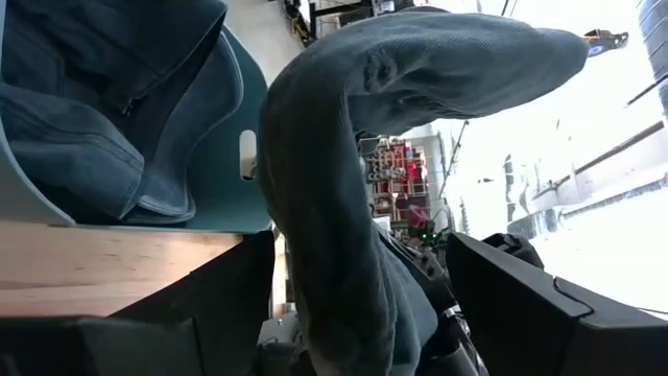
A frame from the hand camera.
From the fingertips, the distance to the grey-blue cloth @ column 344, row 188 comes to 3.7 centimetres.
